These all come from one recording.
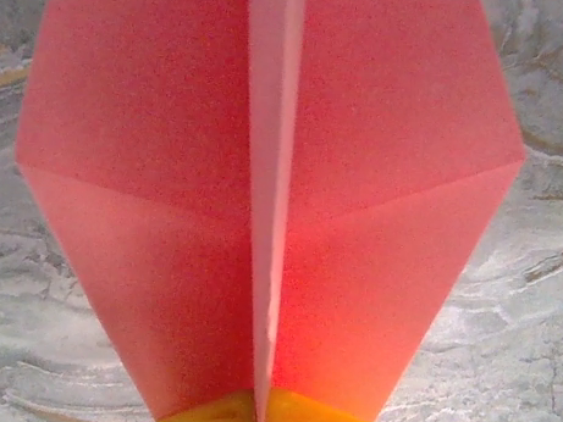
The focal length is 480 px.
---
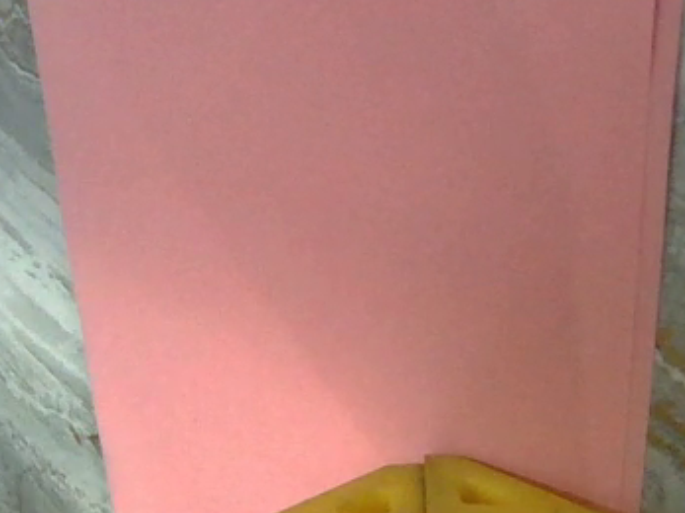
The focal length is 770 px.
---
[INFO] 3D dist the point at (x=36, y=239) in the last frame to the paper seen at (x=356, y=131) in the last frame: 8.8 centimeters.
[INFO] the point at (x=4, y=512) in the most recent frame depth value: 20.8 centimeters.
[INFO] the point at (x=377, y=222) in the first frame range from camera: 7.4 centimeters.
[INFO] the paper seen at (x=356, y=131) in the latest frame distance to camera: 8.7 centimeters.
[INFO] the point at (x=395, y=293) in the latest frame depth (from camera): 9.0 centimeters.
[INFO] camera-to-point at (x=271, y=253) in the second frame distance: 10.3 centimeters.
